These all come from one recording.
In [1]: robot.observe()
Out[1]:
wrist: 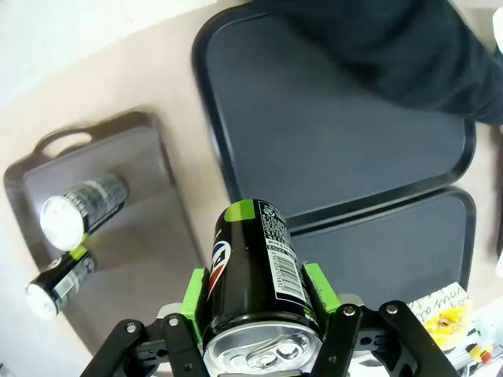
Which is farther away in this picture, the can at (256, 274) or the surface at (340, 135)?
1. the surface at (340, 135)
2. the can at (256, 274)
1. the surface at (340, 135)
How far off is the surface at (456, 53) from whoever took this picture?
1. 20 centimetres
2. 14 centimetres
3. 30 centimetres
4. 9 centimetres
1. 20 centimetres
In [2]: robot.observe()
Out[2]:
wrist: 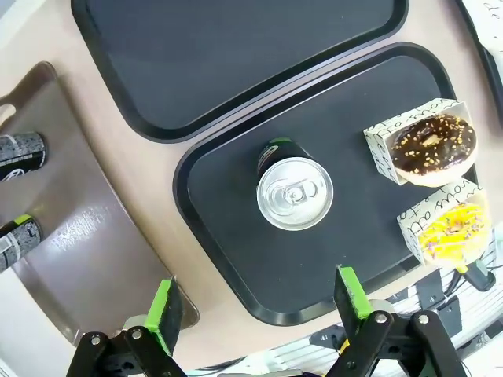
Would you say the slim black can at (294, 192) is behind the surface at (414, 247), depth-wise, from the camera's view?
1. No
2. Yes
1. No
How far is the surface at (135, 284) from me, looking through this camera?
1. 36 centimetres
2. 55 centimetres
1. 36 centimetres
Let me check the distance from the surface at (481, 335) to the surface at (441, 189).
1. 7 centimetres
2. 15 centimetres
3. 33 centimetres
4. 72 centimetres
4. 72 centimetres
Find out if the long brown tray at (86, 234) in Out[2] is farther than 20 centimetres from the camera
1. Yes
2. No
1. Yes
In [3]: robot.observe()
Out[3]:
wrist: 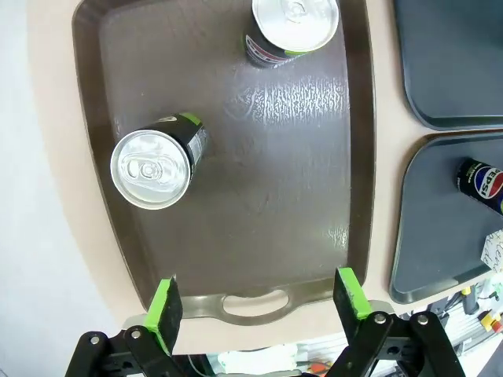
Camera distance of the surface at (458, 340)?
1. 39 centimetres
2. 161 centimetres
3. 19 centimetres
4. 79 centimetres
4. 79 centimetres
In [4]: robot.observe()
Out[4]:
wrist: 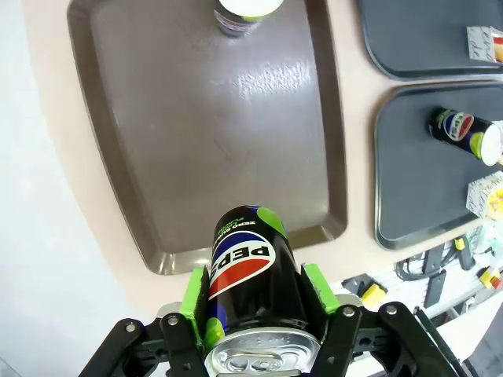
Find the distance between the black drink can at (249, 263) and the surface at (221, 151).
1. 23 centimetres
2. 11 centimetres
1. 23 centimetres
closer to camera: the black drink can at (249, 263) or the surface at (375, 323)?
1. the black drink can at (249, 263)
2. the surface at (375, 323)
2. the surface at (375, 323)
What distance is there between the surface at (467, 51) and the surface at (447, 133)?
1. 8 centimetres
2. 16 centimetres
2. 16 centimetres
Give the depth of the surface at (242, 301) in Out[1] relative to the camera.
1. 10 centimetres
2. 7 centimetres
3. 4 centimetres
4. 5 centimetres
1. 10 centimetres
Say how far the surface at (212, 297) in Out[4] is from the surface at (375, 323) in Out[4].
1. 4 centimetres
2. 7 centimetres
2. 7 centimetres
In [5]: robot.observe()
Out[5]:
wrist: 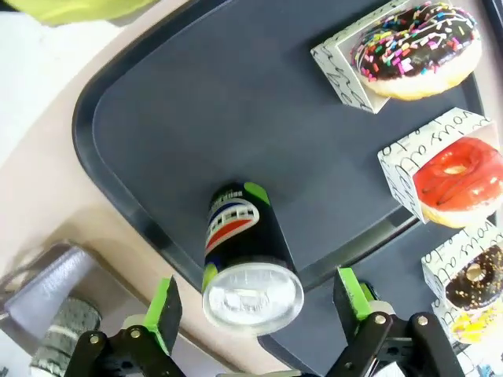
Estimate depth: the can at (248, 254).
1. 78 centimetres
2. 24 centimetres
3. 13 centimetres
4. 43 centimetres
3. 13 centimetres
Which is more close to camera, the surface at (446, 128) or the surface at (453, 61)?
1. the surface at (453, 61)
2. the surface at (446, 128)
1. the surface at (453, 61)
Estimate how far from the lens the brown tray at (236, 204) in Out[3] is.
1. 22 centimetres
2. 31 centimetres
2. 31 centimetres
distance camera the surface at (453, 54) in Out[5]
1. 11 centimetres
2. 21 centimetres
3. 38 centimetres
1. 11 centimetres
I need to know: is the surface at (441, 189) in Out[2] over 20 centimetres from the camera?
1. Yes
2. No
1. Yes
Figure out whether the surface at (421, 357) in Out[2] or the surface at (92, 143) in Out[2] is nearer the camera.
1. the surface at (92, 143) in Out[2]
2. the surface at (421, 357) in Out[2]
2. the surface at (421, 357) in Out[2]
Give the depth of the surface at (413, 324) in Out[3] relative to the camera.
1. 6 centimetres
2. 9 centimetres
2. 9 centimetres
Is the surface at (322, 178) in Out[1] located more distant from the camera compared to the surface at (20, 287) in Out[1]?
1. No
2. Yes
1. No
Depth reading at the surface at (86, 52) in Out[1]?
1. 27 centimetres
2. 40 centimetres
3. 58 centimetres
1. 27 centimetres
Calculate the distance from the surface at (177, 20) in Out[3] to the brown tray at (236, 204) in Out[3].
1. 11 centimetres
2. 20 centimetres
2. 20 centimetres
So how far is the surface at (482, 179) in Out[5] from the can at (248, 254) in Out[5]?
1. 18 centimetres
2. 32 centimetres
1. 18 centimetres
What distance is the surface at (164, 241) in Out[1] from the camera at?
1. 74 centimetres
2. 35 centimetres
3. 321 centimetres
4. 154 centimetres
2. 35 centimetres
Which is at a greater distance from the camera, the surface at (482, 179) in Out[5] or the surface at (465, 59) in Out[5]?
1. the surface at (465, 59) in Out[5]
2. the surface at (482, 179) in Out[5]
2. the surface at (482, 179) in Out[5]
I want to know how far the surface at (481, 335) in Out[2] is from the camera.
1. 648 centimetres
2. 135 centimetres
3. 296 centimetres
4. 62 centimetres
4. 62 centimetres
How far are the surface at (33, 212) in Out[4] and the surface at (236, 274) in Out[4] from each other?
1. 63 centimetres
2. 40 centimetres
2. 40 centimetres
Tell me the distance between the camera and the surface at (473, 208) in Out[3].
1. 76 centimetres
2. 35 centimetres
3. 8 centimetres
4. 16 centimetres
2. 35 centimetres
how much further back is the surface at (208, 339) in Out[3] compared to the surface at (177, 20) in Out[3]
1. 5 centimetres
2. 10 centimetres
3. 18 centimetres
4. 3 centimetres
3. 18 centimetres
